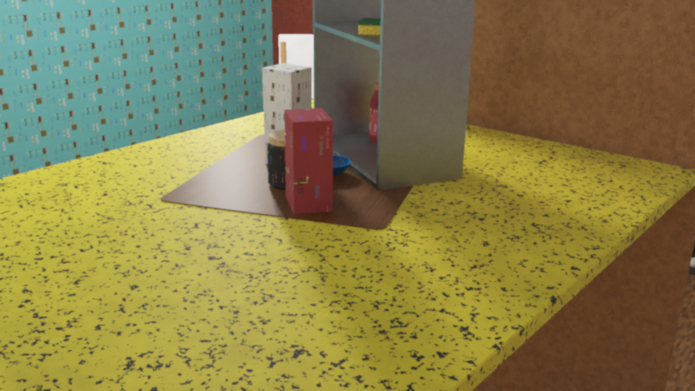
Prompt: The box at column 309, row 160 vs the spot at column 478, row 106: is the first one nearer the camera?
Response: yes

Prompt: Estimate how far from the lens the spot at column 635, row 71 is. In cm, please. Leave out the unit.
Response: 153

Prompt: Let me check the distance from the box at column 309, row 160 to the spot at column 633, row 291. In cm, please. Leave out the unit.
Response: 91

